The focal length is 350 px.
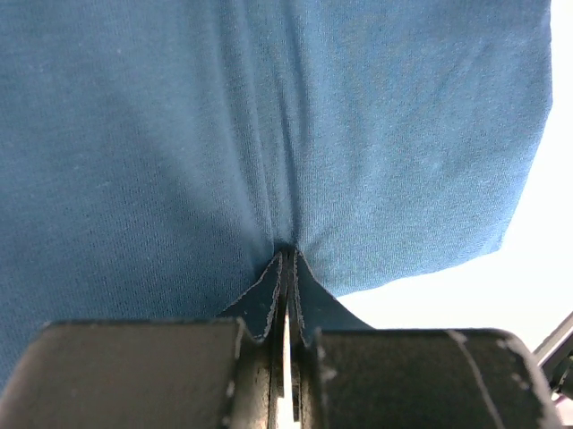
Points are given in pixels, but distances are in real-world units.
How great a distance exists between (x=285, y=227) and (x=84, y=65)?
0.284 ft

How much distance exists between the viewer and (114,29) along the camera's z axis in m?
0.100

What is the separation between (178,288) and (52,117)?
0.068 metres

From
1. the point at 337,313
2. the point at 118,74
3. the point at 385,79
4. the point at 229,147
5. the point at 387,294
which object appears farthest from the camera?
the point at 387,294

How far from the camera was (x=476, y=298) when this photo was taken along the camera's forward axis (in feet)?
0.898

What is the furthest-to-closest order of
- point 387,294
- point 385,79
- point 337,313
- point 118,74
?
1. point 387,294
2. point 385,79
3. point 118,74
4. point 337,313

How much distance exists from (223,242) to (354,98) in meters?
0.079

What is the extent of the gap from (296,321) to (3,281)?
94 mm

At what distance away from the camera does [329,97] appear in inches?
5.43

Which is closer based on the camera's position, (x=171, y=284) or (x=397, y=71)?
(x=171, y=284)

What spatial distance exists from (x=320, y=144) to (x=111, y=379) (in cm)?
12.1

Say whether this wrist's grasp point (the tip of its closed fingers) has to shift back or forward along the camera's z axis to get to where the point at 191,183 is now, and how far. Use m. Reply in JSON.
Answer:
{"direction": "back", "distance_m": 0.028}

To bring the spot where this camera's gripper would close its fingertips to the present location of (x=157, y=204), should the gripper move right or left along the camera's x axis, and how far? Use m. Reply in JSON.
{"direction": "left", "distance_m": 0.044}

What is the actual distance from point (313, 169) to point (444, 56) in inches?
3.19

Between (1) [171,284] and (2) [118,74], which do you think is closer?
(2) [118,74]

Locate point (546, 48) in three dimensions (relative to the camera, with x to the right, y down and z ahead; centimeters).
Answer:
(12.8, -8.4, 17.4)

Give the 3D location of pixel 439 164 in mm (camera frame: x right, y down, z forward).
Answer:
(71, -24, 167)

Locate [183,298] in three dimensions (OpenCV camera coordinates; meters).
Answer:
(-0.041, 0.031, 0.131)

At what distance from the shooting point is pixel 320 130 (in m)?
0.140

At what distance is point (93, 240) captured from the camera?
0.374ft

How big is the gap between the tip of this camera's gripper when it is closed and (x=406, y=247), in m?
0.062

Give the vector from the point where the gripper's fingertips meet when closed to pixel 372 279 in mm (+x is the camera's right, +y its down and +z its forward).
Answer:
(41, 12, 22)

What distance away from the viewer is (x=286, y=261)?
0.131m

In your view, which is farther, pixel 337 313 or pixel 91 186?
pixel 91 186

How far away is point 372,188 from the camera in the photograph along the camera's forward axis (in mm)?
155

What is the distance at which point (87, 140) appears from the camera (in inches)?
4.18

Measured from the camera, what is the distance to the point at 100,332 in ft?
0.111
